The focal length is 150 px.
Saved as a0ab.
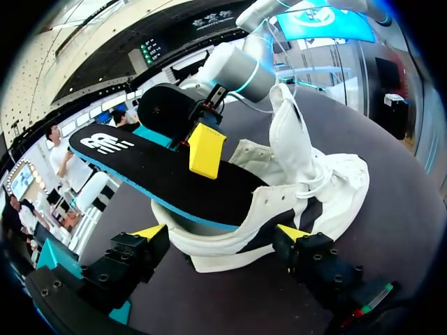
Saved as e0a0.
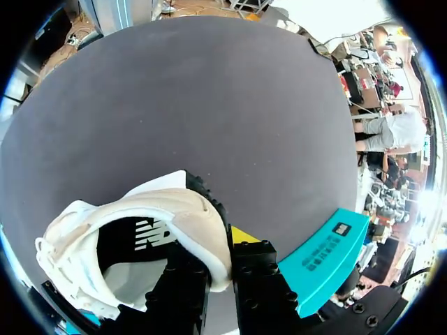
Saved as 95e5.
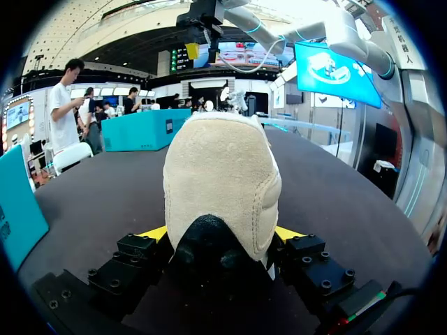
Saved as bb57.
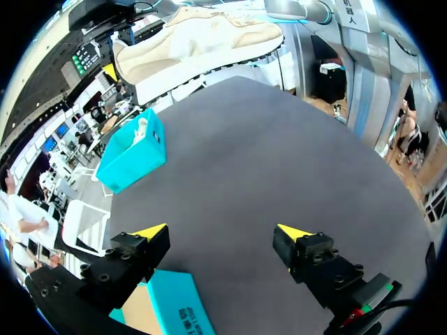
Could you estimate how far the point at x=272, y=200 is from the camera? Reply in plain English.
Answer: The camera is 329 mm from the point at x=272, y=200.
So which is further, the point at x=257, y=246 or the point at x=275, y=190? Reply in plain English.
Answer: The point at x=275, y=190 is the more distant one.
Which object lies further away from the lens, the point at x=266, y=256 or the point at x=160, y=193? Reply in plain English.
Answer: Probably the point at x=160, y=193.
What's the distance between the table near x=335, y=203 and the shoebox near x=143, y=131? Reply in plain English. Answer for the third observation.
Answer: About 553 mm, straight-line.
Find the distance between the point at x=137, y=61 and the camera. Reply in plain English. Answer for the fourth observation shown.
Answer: Approximately 127 mm.
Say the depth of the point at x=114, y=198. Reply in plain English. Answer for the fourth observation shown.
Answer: About 535 mm from the camera.
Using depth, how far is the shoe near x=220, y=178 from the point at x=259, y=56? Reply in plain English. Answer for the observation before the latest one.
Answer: Close to 6299 mm.
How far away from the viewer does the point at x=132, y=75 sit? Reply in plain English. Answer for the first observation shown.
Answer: It's 5451 mm away.
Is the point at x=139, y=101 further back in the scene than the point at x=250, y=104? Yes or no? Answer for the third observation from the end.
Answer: No
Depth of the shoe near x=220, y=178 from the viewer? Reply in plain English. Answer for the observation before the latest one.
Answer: The shoe near x=220, y=178 sits about 68 mm away.
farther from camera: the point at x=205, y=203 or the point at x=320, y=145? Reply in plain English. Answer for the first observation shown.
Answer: Looks like the point at x=320, y=145.
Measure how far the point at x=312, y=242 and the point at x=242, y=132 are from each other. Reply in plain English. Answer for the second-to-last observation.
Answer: 70 mm
